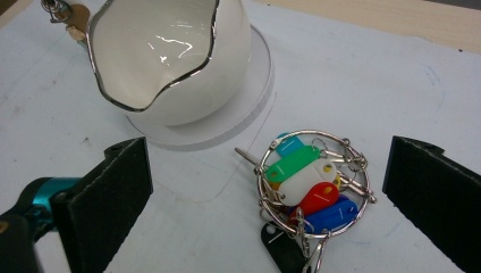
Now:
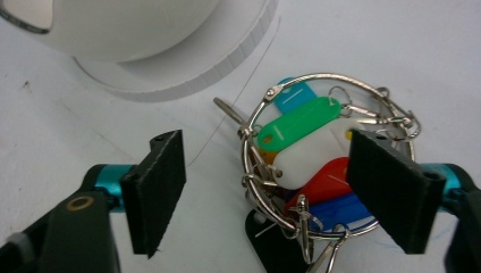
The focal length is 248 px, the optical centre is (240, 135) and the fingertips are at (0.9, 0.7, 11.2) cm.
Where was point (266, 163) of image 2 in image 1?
[273, 190]
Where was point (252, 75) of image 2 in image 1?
[259, 131]
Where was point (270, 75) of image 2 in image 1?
[271, 131]
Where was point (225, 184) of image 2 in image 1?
[244, 208]
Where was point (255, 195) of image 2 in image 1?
[268, 210]
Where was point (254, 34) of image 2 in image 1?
[260, 105]
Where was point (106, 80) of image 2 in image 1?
[154, 136]
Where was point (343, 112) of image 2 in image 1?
[321, 154]
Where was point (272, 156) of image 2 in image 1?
[277, 185]
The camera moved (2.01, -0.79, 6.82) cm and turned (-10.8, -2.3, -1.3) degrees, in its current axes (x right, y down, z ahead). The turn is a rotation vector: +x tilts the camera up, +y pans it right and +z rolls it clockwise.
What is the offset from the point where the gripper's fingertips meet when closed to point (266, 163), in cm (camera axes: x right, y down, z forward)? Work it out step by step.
Same point in image 1: (273, 190)
Lens distortion: small
With the camera's turn undone = (273, 190) rotated by (10.8, 2.3, 1.3) degrees = (282, 143)
Disparity in y = 143 − 163 = -20 px
Pixels from centre = 143 − 135 = 8 px
Depth = (focal length × move down − pixels from centre × move ahead) ÷ disparity = (248 × (-0.79) − 8 × 6.82) ÷ (-20) = (-195.92 − 54.56) ÷ (-20) = -250.48 ÷ (-20) = 12.5 cm
Right of the camera = (x − centre x) × depth ÷ focal length = (266 − 240) × 12.5 ÷ 248 = 1.3 cm
Down from the camera = (y − centre y) × depth ÷ focal length = (163 − 135) × 12.5 ÷ 248 = 1.4 cm
Offset = (right, down, depth) − fingertips = (1.3, 1.4, 12.5) − (0.9, 0.7, 11.2) = (0.4, 0.7, 1.3) cm
If I closed now, would that point be between the fingertips? maybe
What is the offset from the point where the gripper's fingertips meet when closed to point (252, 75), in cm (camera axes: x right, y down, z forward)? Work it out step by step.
Same point in image 1: (259, 131)
Lens distortion: small
With the camera's turn undone = (259, 131) rotated by (10.8, 2.3, 1.3) degrees = (270, 84)
Disparity in x = 270 − 252 = 18 px
Pixels from centre = 270 − 240 = 30 px
Depth = (focal length × move right − pixels from centre × move ahead) ÷ disparity = (248 × 2.01 − 30 × 6.82) ÷ 18 = (498.48 − 204.6) ÷ 18 = 293.88 ÷ 18 = 16.3 cm
Right of the camera = (x − centre x) × depth ÷ focal length = (252 − 240) × 16.3 ÷ 248 = 0.8 cm
Down from the camera = (y − centre y) × depth ÷ focal length = (75 − 135) × 16.3 ÷ 248 = -3.9 cm
Offset = (right, down, depth) − fingertips = (0.8, -3.9, 16.3) − (0.9, 0.7, 11.2) = (-0.1, -4.6, 5.1) cm
If I closed now, would that point be between the fingertips? no
